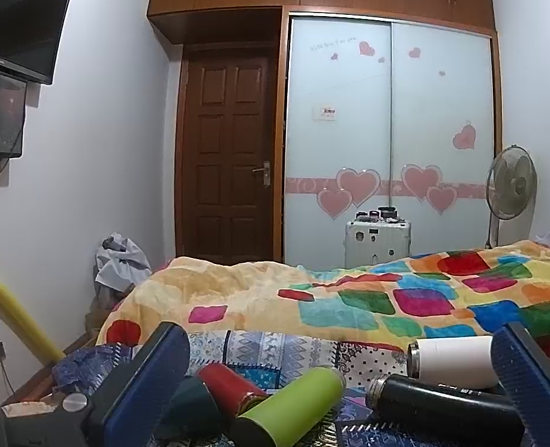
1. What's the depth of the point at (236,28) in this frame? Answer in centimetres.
About 256 centimetres.
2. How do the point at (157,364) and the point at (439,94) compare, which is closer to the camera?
The point at (157,364).
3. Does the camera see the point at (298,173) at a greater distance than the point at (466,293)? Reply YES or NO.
YES.
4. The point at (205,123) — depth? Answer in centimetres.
About 296 centimetres.
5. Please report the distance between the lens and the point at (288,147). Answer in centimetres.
About 235 centimetres.
